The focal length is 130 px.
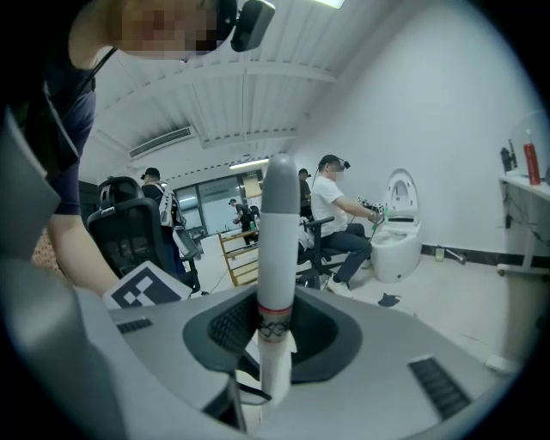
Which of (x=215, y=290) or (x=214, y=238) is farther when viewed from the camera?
(x=214, y=238)

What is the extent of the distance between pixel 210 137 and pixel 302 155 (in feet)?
7.50

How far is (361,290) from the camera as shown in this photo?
0.96m

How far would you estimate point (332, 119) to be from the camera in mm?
1818

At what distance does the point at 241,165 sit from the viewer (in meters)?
3.56

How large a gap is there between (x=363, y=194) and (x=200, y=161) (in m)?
4.12

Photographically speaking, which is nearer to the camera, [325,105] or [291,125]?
[325,105]

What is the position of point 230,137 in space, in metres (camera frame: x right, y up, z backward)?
(-1.033, 1.952, -2.737)

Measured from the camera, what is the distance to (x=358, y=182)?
1.75 metres

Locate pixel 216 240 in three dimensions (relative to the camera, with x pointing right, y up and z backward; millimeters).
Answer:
(-1749, -677, -3780)

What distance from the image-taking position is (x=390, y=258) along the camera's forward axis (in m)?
0.84

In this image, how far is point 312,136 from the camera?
98.13 inches

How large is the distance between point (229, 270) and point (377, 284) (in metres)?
1.72

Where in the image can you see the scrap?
(388, 299)

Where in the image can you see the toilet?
[400,227]

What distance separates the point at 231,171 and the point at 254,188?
1026mm

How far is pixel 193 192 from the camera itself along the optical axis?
4.17 m

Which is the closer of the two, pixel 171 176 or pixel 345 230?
pixel 345 230

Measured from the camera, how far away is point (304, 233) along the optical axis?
1.22 metres
